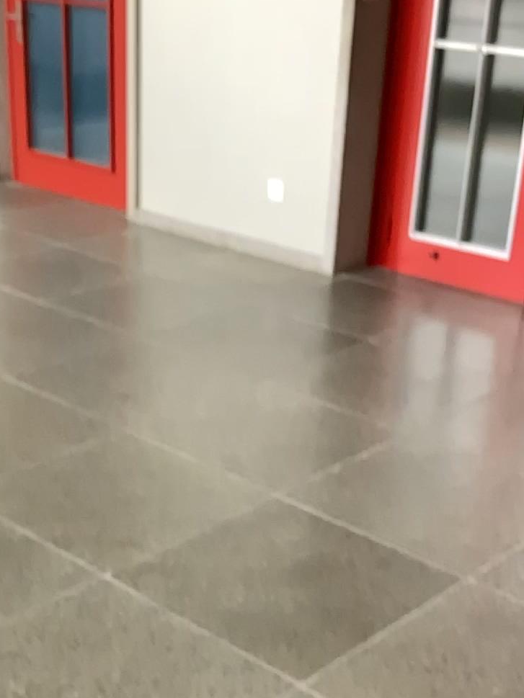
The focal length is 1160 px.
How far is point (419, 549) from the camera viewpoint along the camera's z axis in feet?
10.5

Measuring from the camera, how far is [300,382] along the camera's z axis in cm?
436

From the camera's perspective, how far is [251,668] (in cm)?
263

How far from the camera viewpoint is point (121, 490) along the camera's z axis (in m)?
3.43

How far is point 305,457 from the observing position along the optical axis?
3.71m

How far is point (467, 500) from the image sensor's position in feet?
11.4

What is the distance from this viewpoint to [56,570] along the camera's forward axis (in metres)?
2.98
